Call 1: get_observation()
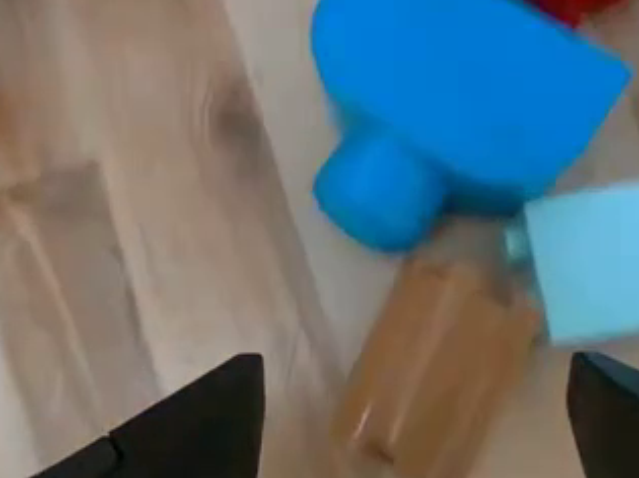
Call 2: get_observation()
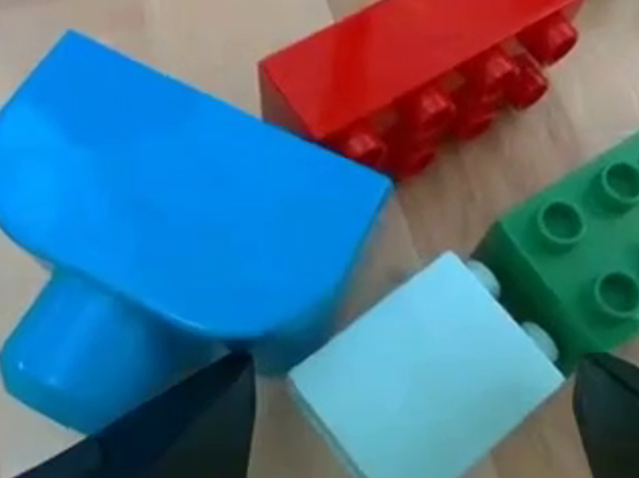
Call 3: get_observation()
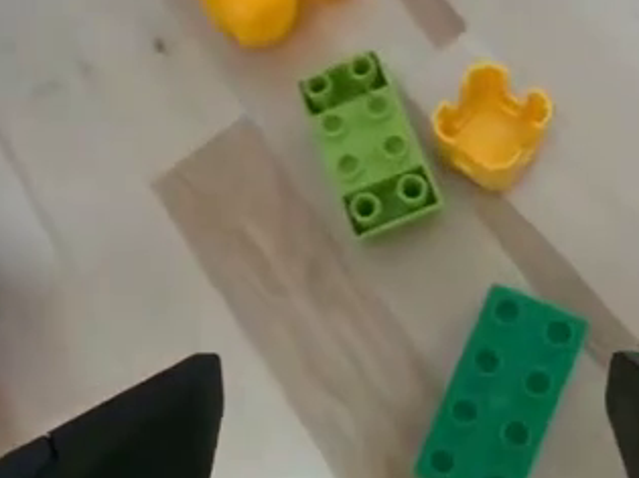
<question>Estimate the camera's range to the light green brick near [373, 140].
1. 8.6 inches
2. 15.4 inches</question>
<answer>1</answer>
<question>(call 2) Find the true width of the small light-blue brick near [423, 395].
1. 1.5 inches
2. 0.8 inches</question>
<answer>1</answer>
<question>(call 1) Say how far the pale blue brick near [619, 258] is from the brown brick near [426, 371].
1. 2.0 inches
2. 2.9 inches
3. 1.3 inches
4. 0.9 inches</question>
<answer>1</answer>
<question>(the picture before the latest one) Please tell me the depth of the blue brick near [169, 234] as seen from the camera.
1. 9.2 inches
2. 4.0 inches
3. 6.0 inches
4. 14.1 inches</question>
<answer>2</answer>
